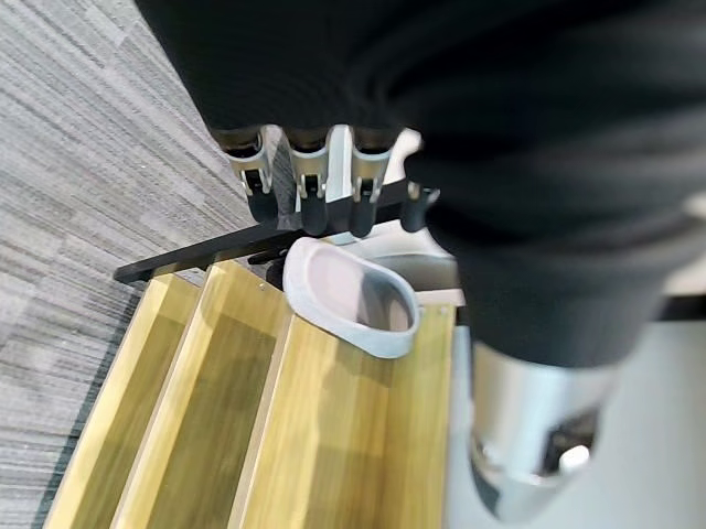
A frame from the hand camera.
**Depth of the point at (194,454) from the viewer? Tell me briefly.**
About 0.438 m.

**Can you tell how far the point at (4,438) is from the camera? Tell me briefly.**
Close to 0.496 m.

**Estimate the real-world distance between the point at (342,419) and the point at (194,454). Tell me briefly.**
Around 0.200 m.

